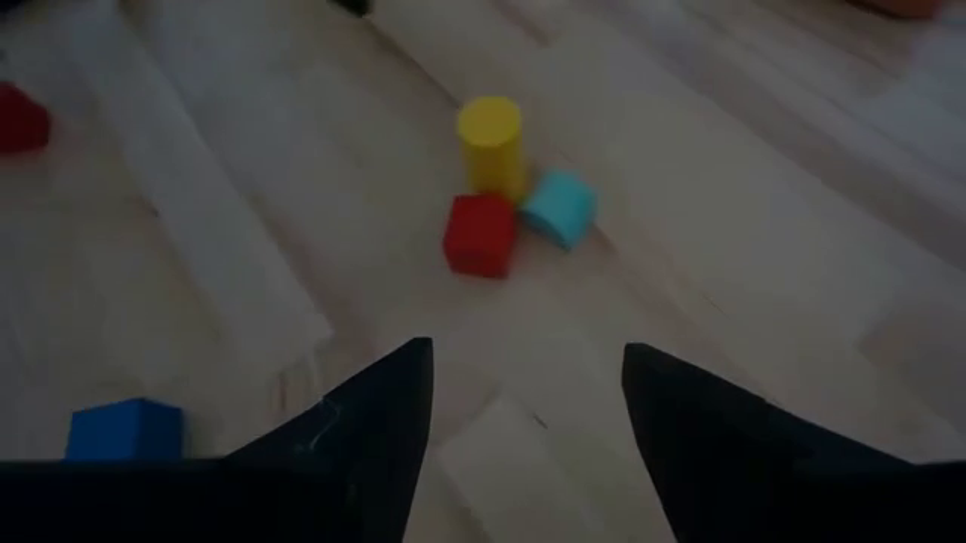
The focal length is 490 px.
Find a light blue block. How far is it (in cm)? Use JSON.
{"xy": [562, 207], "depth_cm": 25.0}
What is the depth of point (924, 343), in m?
0.223
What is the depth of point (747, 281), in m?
0.243
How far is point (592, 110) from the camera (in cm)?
29.6
